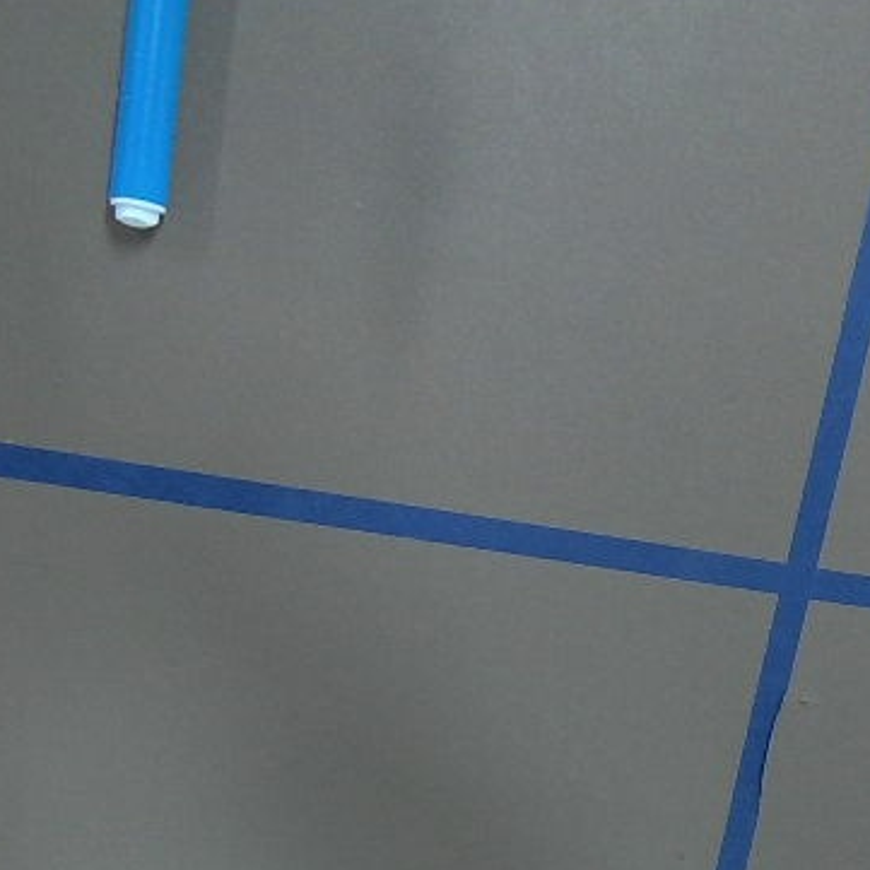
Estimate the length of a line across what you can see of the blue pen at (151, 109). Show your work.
Physical size ≈ 1.5 cm
Endpoints: (120, 106), (177, 112)
Apparent size = sqrt((177 - 120)^2 + (112 - 106)^2) = 57 px
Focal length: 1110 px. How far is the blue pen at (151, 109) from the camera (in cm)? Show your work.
Distance = focal length * physical size / apparent size = 1110 * 1.5 / 57 = 29.2 cm
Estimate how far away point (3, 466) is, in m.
0.33
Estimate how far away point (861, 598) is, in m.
0.35
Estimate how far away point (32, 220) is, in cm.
31.4
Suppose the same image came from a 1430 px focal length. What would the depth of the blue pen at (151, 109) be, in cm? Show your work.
Distance = focal length * physical size / apparent size = 1430 * 1.5 / 57 = 37.6 cm
